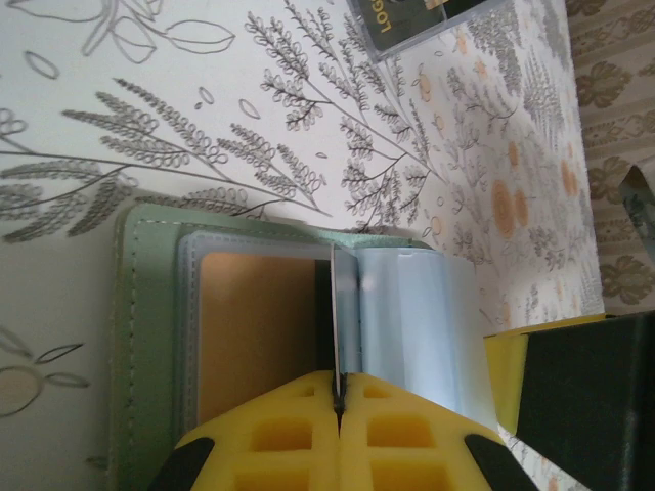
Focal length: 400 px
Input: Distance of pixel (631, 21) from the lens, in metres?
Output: 0.551 m, roughly.
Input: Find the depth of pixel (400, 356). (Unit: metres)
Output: Somewhere near 0.133 m.
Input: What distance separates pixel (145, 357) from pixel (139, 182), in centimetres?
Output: Somewhere around 3.7 cm.
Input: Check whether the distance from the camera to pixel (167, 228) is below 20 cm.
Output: Yes.
